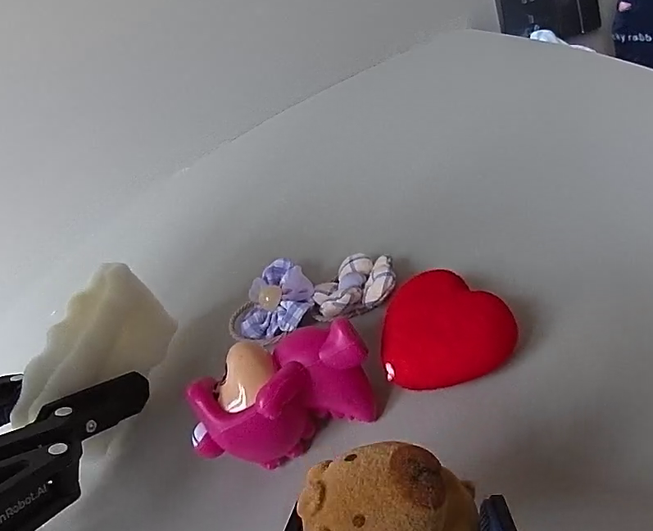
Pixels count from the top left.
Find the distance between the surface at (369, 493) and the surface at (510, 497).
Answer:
approx. 2.8 inches
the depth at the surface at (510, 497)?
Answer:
approx. 5.1 inches
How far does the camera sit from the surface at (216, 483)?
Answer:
approx. 6.8 inches
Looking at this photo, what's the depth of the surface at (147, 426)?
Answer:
approx. 8.2 inches
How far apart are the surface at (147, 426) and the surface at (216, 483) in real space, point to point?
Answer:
approx. 2.1 inches
